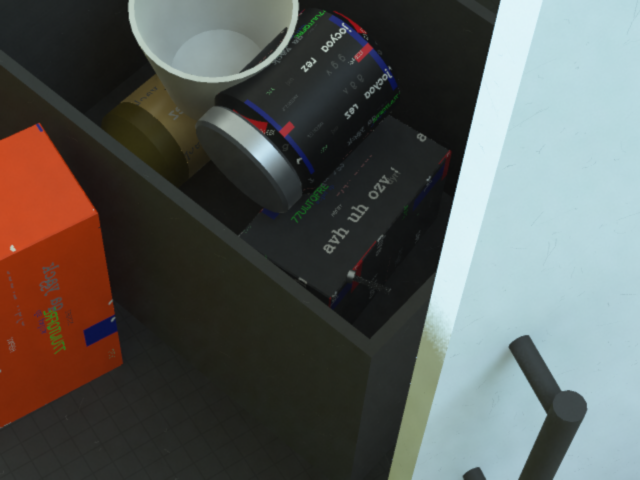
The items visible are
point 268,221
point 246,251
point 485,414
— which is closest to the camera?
point 485,414

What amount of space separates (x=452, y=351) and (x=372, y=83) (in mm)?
327

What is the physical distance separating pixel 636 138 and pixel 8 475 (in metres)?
0.500

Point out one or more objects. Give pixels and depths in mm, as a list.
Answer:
- box (358, 218): 780 mm
- cup (208, 43): 832 mm

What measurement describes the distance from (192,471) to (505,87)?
1.609 feet

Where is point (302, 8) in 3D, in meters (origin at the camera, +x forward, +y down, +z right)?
(0.853, -0.141, -0.011)

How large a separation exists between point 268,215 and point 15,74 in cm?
16.1

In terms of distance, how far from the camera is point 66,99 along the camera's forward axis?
34.29 inches

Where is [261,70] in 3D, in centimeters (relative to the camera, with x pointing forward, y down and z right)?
(74.1, -9.0, -3.1)

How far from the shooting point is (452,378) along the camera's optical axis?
0.461 m

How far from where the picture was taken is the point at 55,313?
721mm

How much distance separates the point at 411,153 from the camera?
805 mm

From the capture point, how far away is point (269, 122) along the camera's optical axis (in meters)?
0.726

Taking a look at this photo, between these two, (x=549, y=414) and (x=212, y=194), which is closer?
(x=549, y=414)

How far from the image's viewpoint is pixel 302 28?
2.464 feet

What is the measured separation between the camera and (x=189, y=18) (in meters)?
0.818

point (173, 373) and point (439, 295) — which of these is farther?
point (173, 373)

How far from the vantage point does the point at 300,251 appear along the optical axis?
2.516 feet
